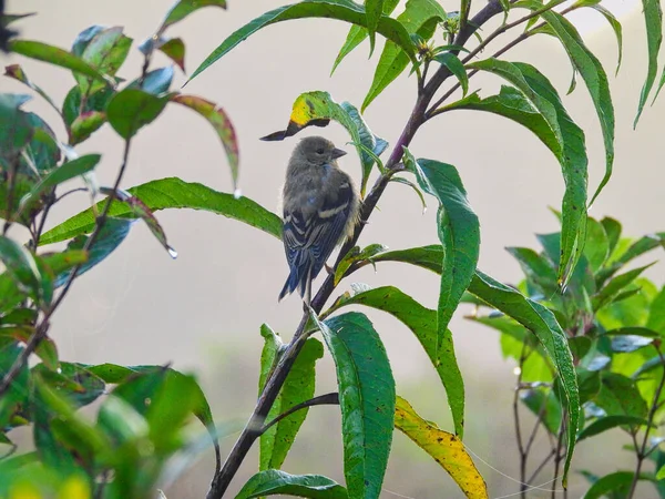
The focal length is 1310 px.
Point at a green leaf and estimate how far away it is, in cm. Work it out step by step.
Location: (173, 200)
Edges: (42, 235), (273, 213)
Apparent span = sqrt((273 - 42)**2 + (235 - 213)**2) = 232 px
True span ~ 16.2 cm
Distance = focal length * true span / apparent span = 1310 * 16.2 / 232 = 91.5 cm
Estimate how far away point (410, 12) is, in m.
0.959
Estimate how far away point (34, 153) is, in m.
0.742
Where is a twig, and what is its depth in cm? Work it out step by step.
Location: (302, 406)
Edges: (258, 430), (338, 394)
Apparent span = sqrt((338 - 258)**2 + (430 - 394)**2) = 88 px
True span ~ 6.0 cm
Distance = focal length * true span / apparent span = 1310 * 6.0 / 88 = 89.3 cm
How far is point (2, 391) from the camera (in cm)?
68.7
